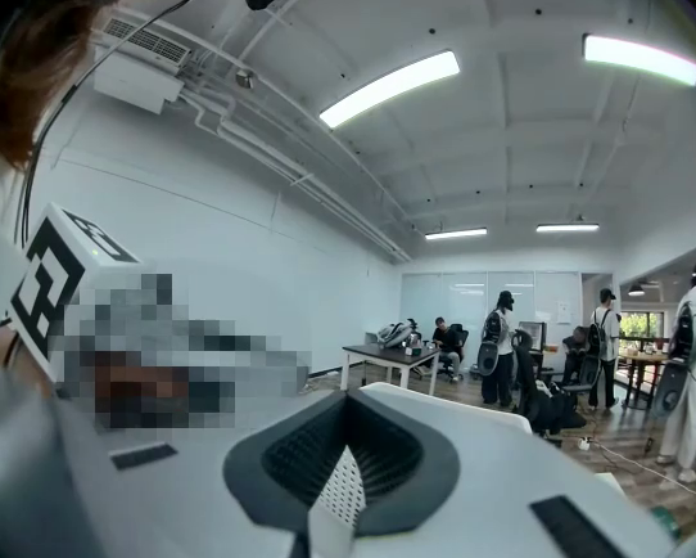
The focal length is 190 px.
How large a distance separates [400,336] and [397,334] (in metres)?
0.04

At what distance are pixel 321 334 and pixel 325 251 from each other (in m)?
1.52

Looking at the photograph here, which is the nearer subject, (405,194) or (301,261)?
(301,261)

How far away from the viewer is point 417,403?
15.71 inches

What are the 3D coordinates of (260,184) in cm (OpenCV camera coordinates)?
(-126.0, -138.2, 252.7)

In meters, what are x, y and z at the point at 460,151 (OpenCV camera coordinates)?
(1.889, -2.177, 2.717)

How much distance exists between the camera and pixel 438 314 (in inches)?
189.89

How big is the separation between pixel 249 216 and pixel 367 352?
231.6 cm

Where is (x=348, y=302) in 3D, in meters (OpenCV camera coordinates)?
(0.014, 0.487, 3.939)

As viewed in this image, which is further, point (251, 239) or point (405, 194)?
point (405, 194)

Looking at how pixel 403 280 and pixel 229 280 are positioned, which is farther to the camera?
pixel 403 280

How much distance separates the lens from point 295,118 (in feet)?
7.65

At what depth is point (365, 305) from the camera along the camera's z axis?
4360 millimetres

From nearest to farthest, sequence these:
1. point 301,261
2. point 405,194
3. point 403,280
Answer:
point 301,261, point 405,194, point 403,280

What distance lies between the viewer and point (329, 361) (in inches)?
137.68

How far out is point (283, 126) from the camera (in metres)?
2.25

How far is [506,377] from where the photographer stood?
219.2 cm

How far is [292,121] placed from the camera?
91.08 inches

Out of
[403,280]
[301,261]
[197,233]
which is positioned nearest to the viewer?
[197,233]

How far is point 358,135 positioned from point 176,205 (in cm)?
278.2

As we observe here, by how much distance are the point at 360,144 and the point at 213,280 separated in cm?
306.1

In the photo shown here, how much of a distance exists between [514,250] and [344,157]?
441.7 cm

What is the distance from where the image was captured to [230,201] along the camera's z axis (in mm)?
2215
